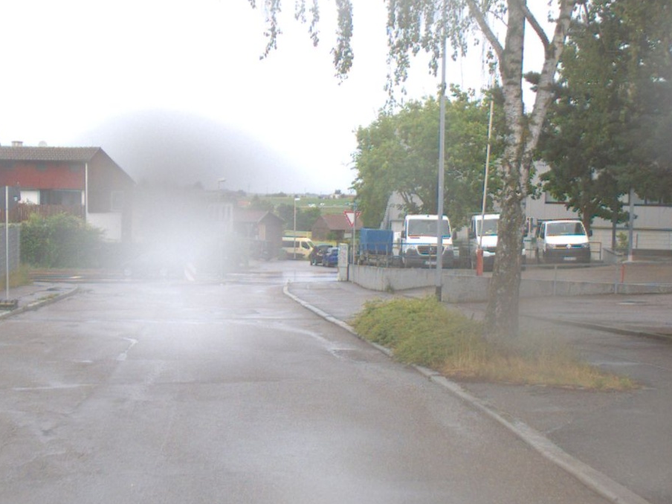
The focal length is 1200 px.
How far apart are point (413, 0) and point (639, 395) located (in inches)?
249

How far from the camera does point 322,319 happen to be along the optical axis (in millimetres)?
26669

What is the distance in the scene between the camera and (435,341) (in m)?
16.6

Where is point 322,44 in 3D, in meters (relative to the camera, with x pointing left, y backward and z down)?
(0.19, -17.12, -2.81)

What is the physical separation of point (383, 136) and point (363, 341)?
3928 cm

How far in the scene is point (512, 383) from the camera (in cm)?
1365

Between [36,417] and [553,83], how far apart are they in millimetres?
10039

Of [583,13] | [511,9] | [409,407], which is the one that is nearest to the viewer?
[409,407]

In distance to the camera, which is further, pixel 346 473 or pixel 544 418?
pixel 544 418

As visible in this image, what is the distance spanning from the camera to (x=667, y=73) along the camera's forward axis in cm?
1625

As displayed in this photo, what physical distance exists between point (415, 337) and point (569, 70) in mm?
4404

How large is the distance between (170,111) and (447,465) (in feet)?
180

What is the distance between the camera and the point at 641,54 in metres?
14.6

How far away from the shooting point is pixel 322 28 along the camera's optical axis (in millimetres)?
17198

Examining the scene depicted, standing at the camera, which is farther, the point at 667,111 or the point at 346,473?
the point at 667,111

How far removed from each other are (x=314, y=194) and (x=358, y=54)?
1637 inches

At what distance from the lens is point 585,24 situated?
18.2 meters

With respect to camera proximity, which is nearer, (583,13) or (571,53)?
(571,53)

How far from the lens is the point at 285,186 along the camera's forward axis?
5687cm

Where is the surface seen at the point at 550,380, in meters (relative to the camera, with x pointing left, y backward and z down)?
(-2.42, -13.57, 1.38)

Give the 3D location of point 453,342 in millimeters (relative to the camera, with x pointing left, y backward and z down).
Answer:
(-1561, -15926, 1137)

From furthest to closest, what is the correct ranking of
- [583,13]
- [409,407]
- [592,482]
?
[583,13]
[409,407]
[592,482]

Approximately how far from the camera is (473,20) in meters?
15.3
